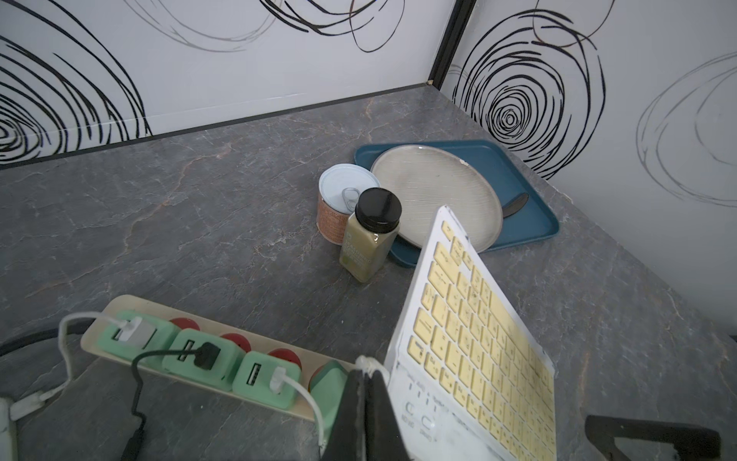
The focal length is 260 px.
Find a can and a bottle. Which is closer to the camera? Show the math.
Can: at (346, 179), depth ~ 31.0 cm
Bottle: at (372, 228), depth ~ 23.3 cm
Comparison: 23.3 < 31.0
Answer: bottle
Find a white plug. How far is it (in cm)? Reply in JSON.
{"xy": [139, 330], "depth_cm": 16.2}
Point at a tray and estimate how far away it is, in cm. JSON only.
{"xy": [533, 224], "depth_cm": 42.0}
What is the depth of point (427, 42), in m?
0.581
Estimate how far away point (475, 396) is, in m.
0.179
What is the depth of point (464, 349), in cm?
18.2
